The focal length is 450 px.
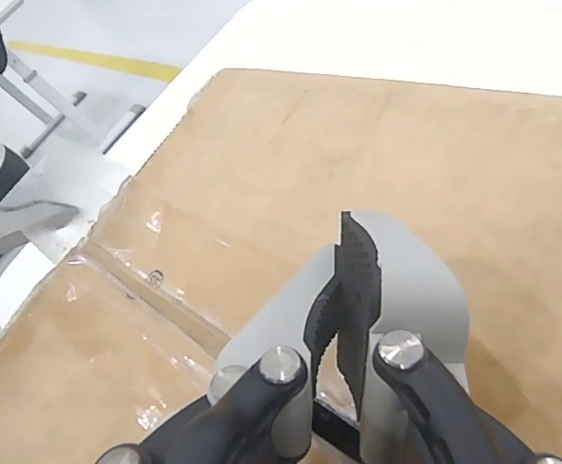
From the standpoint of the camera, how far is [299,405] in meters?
0.08

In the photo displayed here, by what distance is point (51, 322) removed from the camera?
0.20 meters

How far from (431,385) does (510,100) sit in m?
0.10

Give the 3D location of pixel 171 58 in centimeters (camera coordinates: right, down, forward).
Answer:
(-54.9, -85.3, 231.4)

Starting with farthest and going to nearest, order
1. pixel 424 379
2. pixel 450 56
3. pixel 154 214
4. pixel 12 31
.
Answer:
1. pixel 12 31
2. pixel 450 56
3. pixel 154 214
4. pixel 424 379

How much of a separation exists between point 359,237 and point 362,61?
0.42 m

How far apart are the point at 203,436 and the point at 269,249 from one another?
89 mm

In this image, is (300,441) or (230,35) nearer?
(300,441)

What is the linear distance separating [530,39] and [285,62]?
29.1 centimetres

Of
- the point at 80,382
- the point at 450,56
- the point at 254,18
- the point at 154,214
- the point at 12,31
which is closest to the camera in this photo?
the point at 80,382

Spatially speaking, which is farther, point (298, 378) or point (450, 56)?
point (450, 56)

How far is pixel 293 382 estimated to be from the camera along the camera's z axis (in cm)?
8.0

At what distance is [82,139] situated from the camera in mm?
2230

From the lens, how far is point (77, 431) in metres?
0.16

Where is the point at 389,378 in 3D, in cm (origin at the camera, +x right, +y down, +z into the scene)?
(1.9, 2.7, 7.8)

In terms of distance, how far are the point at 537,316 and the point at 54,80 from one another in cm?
344.1

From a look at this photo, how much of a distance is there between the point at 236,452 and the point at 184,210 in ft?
0.44

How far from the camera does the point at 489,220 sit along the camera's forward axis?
4.60 inches

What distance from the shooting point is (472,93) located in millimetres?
145

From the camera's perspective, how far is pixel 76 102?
102.84 inches

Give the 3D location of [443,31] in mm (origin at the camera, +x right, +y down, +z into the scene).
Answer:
(158, -202, 432)

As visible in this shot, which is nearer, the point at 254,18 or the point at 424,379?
the point at 424,379

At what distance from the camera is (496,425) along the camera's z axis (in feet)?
0.23
